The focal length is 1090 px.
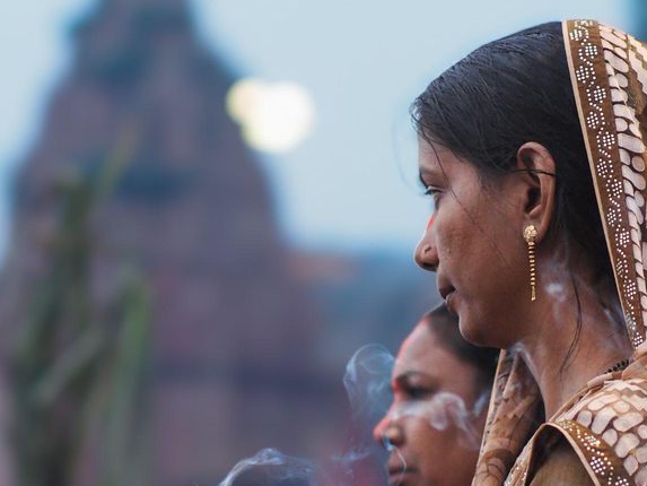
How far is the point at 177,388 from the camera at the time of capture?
536 inches

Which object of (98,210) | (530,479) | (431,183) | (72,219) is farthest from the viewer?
(98,210)

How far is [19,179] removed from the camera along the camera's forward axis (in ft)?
45.6

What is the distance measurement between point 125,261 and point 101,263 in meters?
0.73

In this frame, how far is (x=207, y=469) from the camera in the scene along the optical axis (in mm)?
13411

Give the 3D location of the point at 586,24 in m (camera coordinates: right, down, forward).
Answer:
(0.36, -0.30, 1.50)

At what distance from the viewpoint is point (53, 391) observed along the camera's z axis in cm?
884

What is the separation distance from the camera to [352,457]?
1860 mm

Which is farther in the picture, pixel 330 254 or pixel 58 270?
pixel 330 254

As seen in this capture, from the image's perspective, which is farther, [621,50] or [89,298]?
[89,298]

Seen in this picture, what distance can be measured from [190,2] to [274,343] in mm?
4782

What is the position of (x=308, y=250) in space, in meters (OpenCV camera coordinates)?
(-0.19, 0.10, 14.29)

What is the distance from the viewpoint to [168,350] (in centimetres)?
1369

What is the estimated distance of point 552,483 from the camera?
1.25m

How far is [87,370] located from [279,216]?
5.29m

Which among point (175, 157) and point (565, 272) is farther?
point (175, 157)

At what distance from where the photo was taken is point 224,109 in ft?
46.7

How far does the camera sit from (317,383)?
13.8 metres

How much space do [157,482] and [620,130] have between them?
12355mm

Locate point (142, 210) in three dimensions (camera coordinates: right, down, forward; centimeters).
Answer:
(-232, -41, 1409)

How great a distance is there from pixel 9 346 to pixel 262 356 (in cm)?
316

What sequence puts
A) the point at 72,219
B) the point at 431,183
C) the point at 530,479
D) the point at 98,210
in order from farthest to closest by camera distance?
the point at 98,210
the point at 72,219
the point at 431,183
the point at 530,479

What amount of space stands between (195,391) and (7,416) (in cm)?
377
